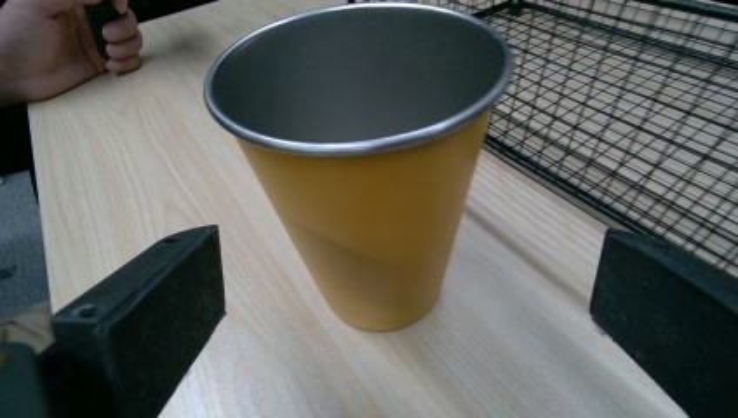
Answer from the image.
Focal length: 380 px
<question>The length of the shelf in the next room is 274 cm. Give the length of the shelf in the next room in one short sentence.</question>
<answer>The shelf in the next room is 274 cm long.</answer>
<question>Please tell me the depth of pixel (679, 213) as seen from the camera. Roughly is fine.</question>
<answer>~196 mm</answer>
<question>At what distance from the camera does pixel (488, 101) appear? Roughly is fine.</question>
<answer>~87 mm</answer>
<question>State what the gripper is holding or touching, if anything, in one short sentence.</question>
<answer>The gripper is not holding or touching anything.</answer>
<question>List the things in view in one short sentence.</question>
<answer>In view are a yellow metal cup, a black wire basket, a wooden table, a person's hand holding something dark, and the gripper's two black jaws.</answer>
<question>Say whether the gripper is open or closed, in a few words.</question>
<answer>The gripper is open.</answer>
